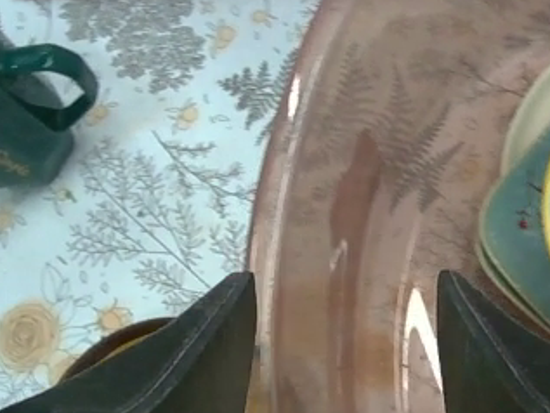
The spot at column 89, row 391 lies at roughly 85 millimeters from the camera.
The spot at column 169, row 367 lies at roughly 93 millimeters from the camera.
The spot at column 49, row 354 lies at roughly 410 millimeters from the camera.
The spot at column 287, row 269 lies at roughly 231 millimeters from the camera.
